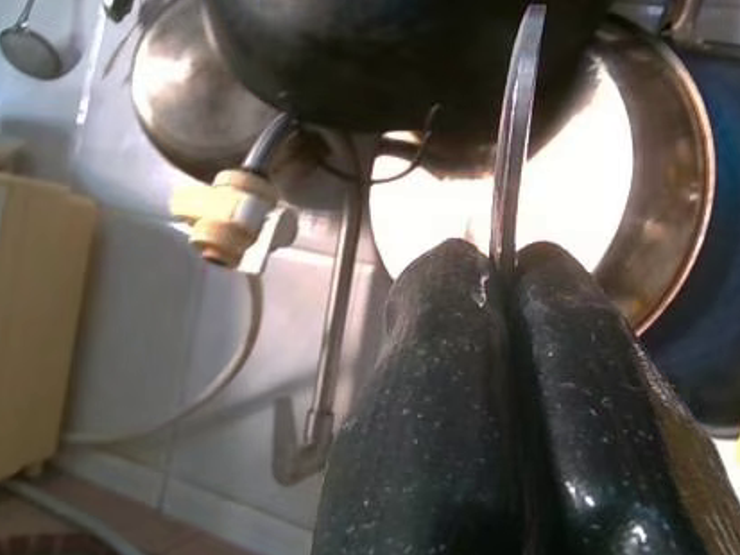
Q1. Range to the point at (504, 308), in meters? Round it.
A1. ~0.08 m

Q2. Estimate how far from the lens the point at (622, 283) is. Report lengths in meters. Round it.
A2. ~0.44 m

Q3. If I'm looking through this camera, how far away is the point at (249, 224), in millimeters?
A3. ~429 mm

